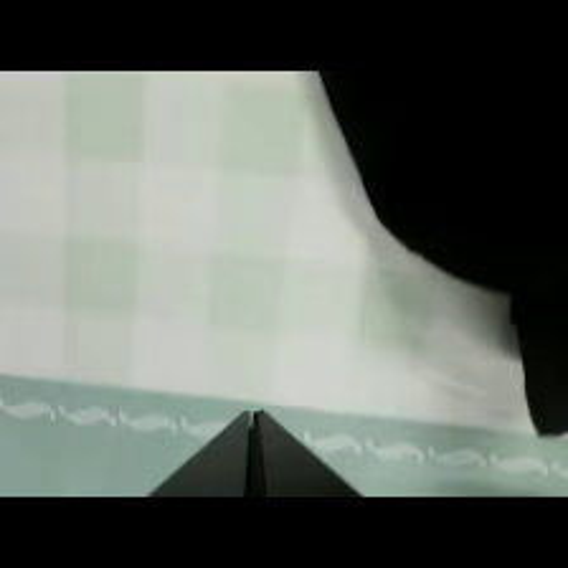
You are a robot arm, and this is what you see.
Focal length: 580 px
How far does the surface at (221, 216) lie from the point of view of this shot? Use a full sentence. The camera depth at the surface at (221, 216) is 315 mm.
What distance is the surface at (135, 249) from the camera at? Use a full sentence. In camera coordinates, the surface at (135, 249) has a depth of 322 mm.
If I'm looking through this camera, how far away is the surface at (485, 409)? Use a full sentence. The distance between the lens and the surface at (485, 409) is 340 mm.
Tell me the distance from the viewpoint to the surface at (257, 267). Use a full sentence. The surface at (257, 267) lies at roughly 322 mm from the camera.
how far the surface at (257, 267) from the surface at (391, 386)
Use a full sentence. distance from the surface at (257, 267) to the surface at (391, 386) is roughly 106 mm
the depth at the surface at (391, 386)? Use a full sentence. The estimated depth of the surface at (391, 386) from the camera is 339 mm.
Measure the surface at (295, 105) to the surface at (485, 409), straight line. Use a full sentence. The direct distance between the surface at (295, 105) and the surface at (485, 409) works out to 204 mm.
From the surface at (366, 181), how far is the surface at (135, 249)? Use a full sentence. The Euclidean distance from the surface at (366, 181) to the surface at (135, 249) measures 130 mm.
